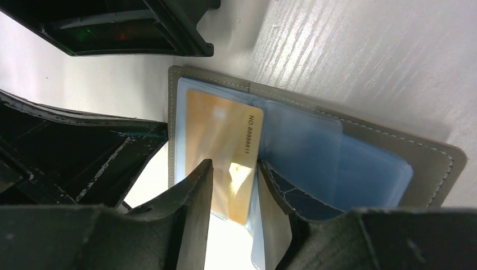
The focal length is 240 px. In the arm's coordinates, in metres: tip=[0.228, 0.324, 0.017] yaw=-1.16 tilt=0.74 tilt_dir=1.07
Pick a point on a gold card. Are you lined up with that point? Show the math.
Gold card: at (224, 121)
Going straight down, the gripper lands at: (236, 161)
Offset right in the picture ≈ -0.009 m
Offset up in the picture ≈ 0.026 m
Picture right, in the arm's axes = (cos(yaw), sin(yaw)) = (cos(-1.16), sin(-1.16)) = (0.399, -0.917)
Picture up, in the arm's axes = (-sin(yaw), cos(yaw)) = (0.917, 0.399)
Move = offset right × picture right + offset up × picture up = -0.009 × (0.399, -0.917) + 0.026 × (0.917, 0.399) = (0.020, 0.019) m
Goal = tip + move = (0.228, 0.324) + (0.020, 0.019) = (0.248, 0.343) m
Distance to move = √(0.020² + 0.019²) = 0.028 m
Lined up (within 0.02 m)? 0.028 ≥ 0.02, so no
